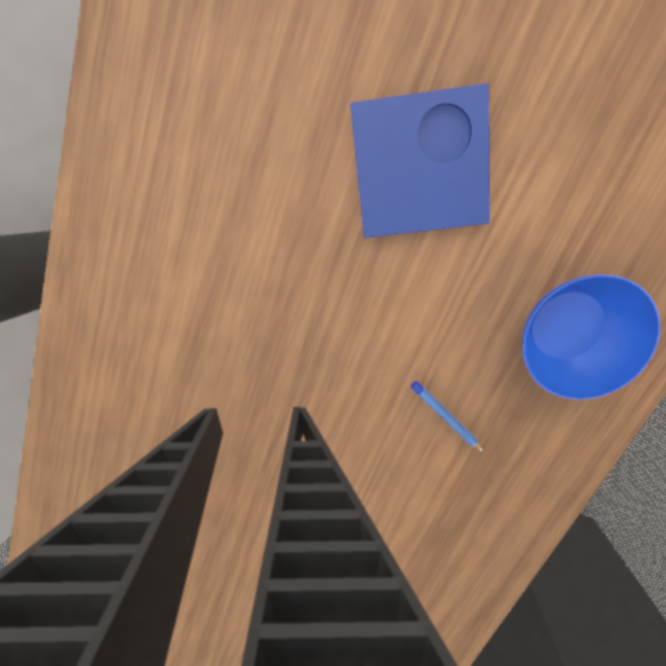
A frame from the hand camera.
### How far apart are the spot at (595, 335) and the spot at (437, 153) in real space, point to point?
198 millimeters.

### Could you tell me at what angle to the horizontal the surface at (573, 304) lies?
0°.

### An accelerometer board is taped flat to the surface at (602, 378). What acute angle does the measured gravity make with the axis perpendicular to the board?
64°.

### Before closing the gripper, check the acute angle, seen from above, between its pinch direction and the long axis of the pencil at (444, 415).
46°.

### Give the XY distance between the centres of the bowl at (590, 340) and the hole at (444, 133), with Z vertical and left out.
184 millimeters.

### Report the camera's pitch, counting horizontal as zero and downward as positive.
71°.

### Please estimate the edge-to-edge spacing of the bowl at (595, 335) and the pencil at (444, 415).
80 millimeters.

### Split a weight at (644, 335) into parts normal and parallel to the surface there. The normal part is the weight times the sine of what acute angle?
21°.

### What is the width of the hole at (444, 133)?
39 millimeters.

